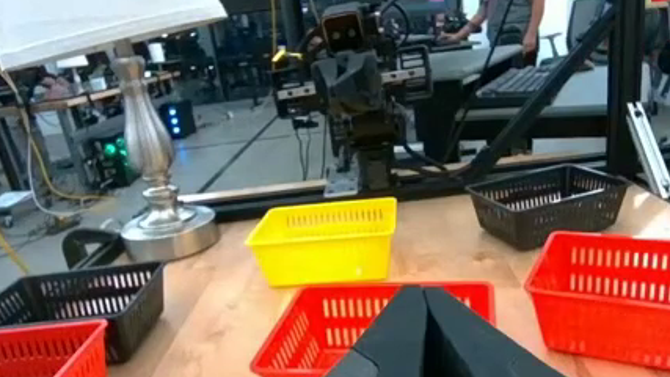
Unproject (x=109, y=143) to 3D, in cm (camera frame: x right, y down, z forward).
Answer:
(-168.6, -32.7, 397.2)

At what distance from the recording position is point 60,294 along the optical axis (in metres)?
0.523

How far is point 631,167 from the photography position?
0.711 metres

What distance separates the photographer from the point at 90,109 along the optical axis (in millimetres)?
4055

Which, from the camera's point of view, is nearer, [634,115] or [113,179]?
[634,115]

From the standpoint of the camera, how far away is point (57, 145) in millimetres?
4008

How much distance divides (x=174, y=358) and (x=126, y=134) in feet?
1.075

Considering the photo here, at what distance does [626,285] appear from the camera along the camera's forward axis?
0.403 meters

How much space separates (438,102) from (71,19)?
2.187 feet

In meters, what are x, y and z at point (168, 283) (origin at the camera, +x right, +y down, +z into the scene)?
(-0.189, 0.109, 0.588)

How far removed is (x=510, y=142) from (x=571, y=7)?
16.598 ft

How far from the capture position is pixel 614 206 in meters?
0.546

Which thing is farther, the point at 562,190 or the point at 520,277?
the point at 562,190

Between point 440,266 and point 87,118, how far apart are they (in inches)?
163.70

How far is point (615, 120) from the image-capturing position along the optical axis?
2.324ft

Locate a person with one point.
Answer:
(509, 7)

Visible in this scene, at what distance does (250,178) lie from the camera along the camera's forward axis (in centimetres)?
404.2
